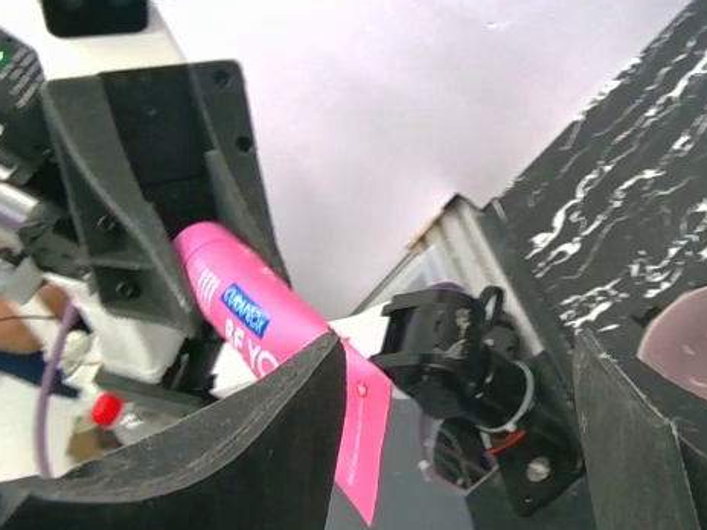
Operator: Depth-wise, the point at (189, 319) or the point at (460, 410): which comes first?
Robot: the point at (189, 319)
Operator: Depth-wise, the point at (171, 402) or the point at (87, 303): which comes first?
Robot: the point at (87, 303)
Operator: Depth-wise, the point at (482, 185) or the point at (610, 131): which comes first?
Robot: the point at (610, 131)
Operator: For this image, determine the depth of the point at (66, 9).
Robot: approx. 296 millimeters
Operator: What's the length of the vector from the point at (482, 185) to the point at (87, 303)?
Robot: approx. 463 millimeters
